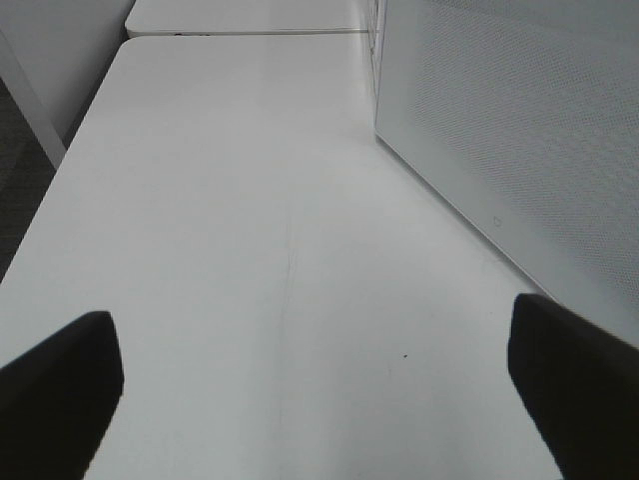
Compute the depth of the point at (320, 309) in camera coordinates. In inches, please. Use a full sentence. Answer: The point at (320, 309) appears at a camera distance of 16.2in.
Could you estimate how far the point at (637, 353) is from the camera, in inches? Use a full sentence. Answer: In this image, the depth of the point at (637, 353) is roughly 3.6in.
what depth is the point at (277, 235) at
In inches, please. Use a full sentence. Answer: The camera sees the point at (277, 235) at a depth of 18.2in.
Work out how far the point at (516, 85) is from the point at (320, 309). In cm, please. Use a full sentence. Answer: The point at (516, 85) and the point at (320, 309) are 22.6cm apart.
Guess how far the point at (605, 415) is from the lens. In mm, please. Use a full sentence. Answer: From the viewpoint of this photo, the point at (605, 415) is 87mm away.
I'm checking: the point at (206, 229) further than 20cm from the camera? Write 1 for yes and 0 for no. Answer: 1
